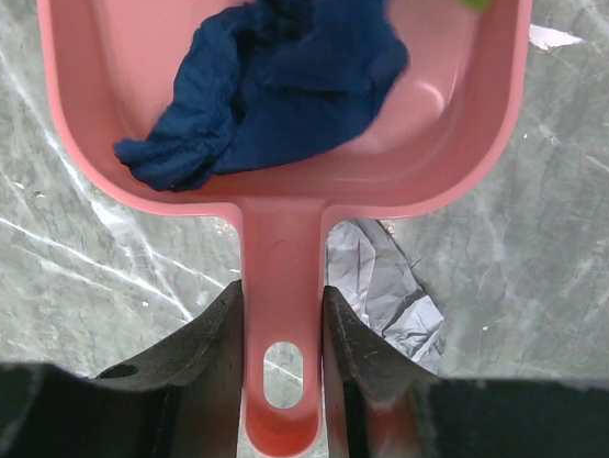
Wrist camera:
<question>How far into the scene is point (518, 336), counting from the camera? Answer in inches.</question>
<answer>8.1 in</answer>
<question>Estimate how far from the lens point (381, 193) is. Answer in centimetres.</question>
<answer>14.5 cm</answer>
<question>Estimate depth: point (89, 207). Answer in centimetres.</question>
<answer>18.8 cm</answer>
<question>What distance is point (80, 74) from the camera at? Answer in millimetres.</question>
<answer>136 mm</answer>
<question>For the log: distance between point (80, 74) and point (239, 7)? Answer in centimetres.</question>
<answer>5.5 cm</answer>
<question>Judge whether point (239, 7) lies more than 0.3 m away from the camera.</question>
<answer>no</answer>
